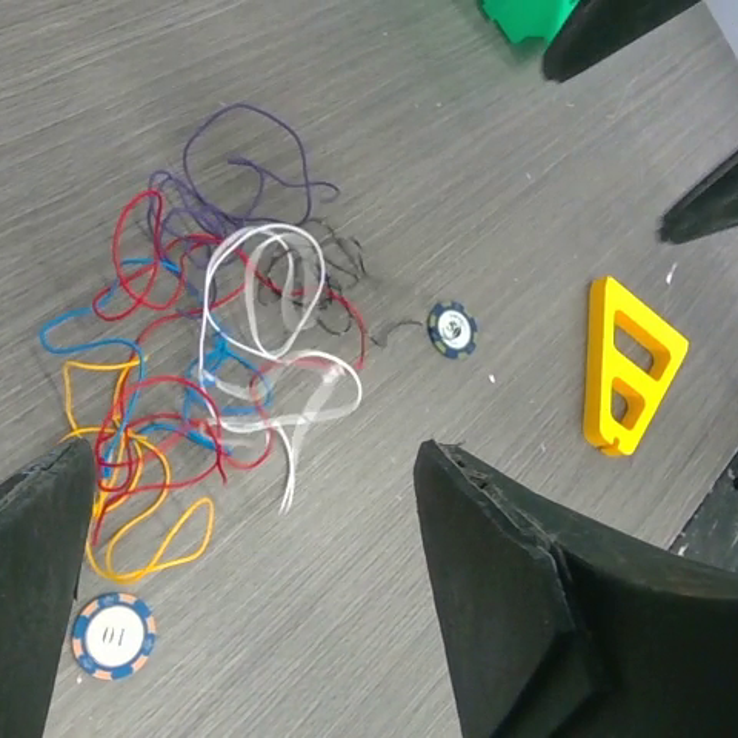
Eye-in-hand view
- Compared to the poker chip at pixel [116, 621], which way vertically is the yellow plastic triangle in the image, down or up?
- up
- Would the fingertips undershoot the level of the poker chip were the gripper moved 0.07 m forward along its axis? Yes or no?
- no
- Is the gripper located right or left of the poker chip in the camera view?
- right
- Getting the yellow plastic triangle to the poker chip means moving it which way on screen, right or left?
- left
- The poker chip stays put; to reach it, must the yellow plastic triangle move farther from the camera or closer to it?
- closer
